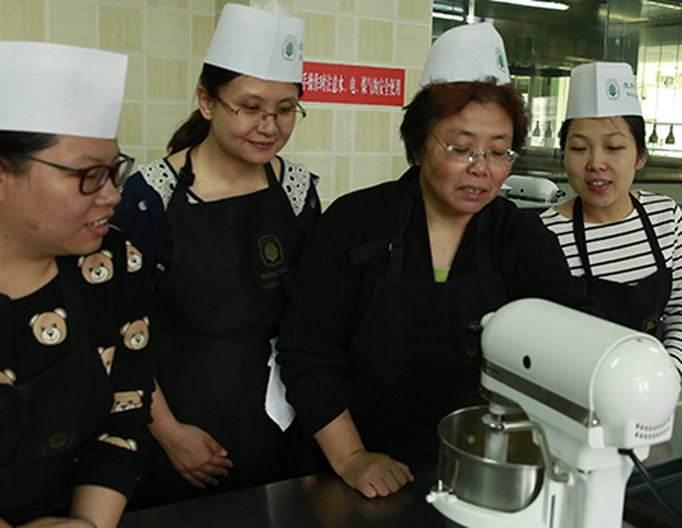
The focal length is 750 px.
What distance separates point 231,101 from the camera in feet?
5.42

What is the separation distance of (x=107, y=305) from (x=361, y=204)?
0.59 m

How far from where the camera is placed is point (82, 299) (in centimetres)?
115

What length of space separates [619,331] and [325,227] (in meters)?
0.83

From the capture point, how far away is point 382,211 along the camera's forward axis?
155 centimetres

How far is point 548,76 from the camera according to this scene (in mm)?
5216

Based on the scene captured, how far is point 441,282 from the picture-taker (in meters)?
1.50

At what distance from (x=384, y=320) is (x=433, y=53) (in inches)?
23.6

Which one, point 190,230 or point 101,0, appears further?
point 101,0

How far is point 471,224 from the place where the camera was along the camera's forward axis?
157 centimetres

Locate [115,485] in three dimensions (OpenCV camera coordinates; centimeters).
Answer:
(-35, 34, 116)

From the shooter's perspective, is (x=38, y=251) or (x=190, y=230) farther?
(x=190, y=230)

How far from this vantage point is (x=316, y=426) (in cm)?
140

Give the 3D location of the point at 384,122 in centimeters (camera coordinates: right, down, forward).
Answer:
(17, -55, 294)

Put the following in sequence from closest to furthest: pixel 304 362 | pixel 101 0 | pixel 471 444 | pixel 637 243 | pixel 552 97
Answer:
pixel 471 444 < pixel 304 362 < pixel 637 243 < pixel 101 0 < pixel 552 97

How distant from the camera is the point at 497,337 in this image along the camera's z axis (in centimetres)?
93

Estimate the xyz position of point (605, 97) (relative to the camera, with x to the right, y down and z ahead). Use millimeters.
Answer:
(737, -464, 2078)

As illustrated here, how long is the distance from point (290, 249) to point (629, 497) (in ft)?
2.94

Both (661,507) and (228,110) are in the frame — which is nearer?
(661,507)

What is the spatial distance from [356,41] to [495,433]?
2.15 metres

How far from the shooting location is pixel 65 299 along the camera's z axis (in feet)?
3.72

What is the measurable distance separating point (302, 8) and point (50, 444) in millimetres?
1993

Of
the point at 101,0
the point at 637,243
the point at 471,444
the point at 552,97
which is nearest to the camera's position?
the point at 471,444
